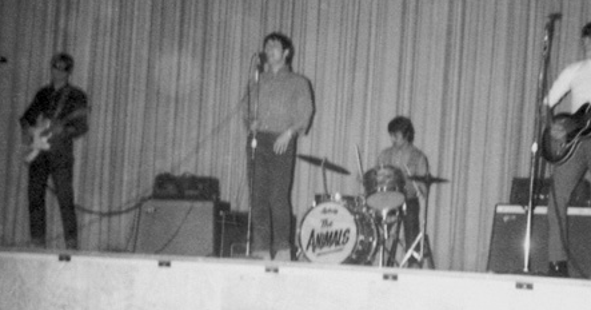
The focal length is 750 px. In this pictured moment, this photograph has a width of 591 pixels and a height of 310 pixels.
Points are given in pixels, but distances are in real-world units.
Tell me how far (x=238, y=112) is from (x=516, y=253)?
2.95m

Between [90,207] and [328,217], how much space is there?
10.1 feet

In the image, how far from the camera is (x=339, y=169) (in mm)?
5753

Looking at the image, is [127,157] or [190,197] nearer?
[190,197]

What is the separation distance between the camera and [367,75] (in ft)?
22.2

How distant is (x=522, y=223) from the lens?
18.0 ft

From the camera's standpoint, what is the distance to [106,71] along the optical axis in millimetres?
7565

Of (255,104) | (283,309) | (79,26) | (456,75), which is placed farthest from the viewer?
(79,26)

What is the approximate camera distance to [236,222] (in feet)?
20.4

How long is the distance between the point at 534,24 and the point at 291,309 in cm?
409

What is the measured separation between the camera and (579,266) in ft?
16.0

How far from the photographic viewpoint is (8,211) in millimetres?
7722

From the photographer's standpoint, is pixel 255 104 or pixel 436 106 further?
pixel 436 106

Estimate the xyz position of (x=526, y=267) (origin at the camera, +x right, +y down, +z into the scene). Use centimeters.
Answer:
(121, 59, 386)

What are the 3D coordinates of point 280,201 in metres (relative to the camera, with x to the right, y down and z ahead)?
(-0.10, 0.31, 5.05)

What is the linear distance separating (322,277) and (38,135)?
10.7 ft

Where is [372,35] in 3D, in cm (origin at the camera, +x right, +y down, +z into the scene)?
(70, -108, 676)

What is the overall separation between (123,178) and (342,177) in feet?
7.30

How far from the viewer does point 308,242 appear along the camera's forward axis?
540 centimetres

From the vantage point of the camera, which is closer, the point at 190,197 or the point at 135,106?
the point at 190,197

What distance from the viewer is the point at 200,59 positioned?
727 cm

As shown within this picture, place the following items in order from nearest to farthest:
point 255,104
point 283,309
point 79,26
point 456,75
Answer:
point 283,309 → point 255,104 → point 456,75 → point 79,26

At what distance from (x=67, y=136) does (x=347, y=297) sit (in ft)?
10.6
